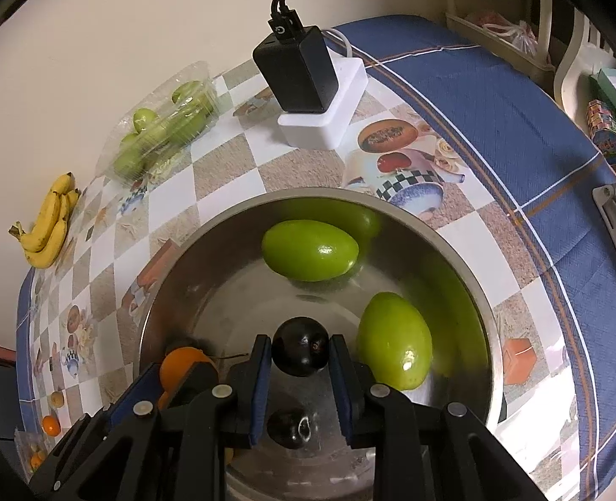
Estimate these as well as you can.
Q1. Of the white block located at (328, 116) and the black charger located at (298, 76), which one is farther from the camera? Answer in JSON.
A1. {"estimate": "white block"}

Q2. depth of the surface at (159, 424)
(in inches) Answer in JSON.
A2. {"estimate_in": 2.3}

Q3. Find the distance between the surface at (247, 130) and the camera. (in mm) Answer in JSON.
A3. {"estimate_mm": 249}

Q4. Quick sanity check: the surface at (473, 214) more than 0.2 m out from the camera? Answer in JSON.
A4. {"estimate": false}

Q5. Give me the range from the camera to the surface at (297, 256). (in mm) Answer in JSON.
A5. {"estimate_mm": 147}

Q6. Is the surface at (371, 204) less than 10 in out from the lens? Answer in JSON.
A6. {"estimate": true}

